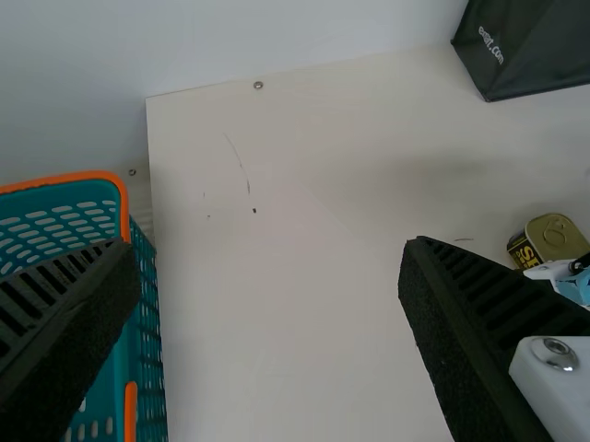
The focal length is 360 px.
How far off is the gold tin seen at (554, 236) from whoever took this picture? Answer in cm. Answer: Around 37.2 cm.
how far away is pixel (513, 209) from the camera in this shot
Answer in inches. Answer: Around 17.5 in.
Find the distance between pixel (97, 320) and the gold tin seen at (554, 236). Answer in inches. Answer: My estimate is 16.9 in.
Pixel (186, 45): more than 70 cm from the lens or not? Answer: No
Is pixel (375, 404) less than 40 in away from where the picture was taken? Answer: Yes
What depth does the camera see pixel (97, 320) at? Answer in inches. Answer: The depth is 3.5 in.
